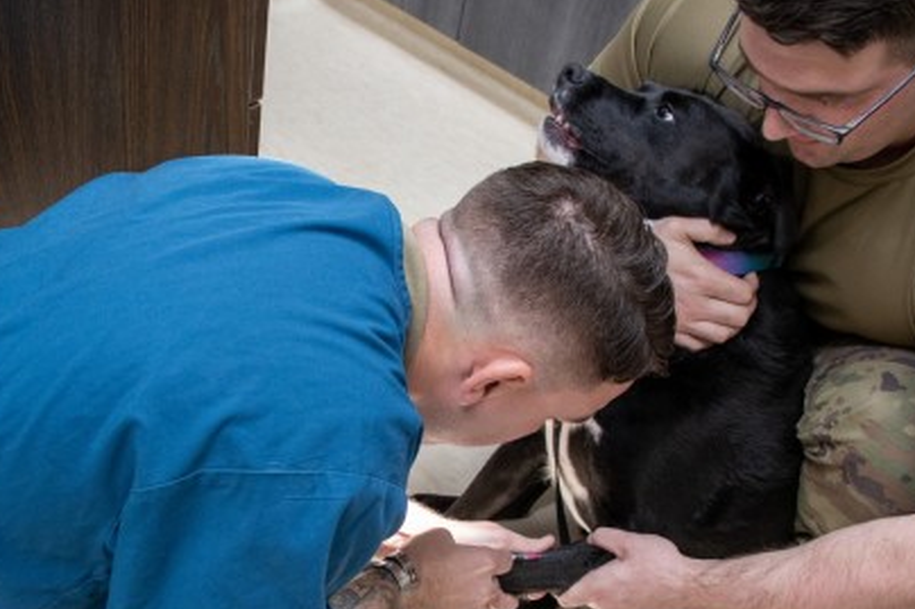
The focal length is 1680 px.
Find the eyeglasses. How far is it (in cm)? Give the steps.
Pixel: (796, 116)
Edge pixels: (710, 69), (895, 96)
Size in pixels = sqrt((895 - 710)^2 + (96 - 69)^2) = 187 px
Real size ≈ 15.7 cm
Depth = focal length * real size / size in pixels = 1680 * 15.7 / 187 = 141.0 cm
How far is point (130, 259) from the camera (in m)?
1.18
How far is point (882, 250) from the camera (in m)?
1.49
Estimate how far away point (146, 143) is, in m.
1.91
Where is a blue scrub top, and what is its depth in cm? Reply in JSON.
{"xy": [62, 472], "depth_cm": 116.0}
